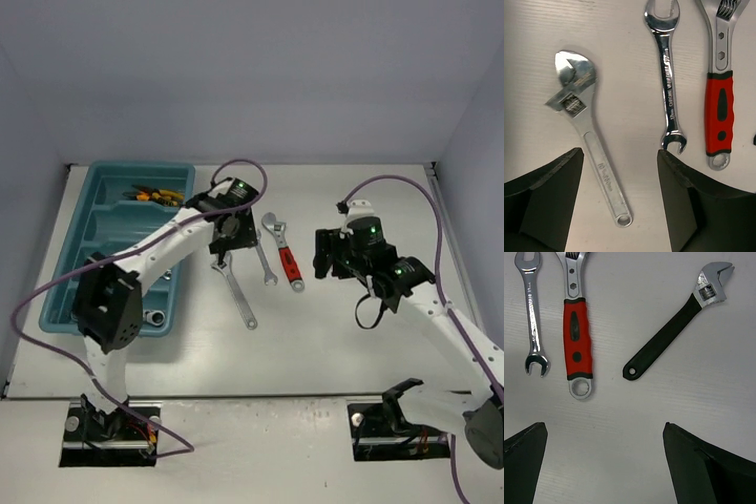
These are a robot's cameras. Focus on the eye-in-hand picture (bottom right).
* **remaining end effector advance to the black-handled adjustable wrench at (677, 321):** 7 inches
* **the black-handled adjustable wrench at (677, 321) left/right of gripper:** Right
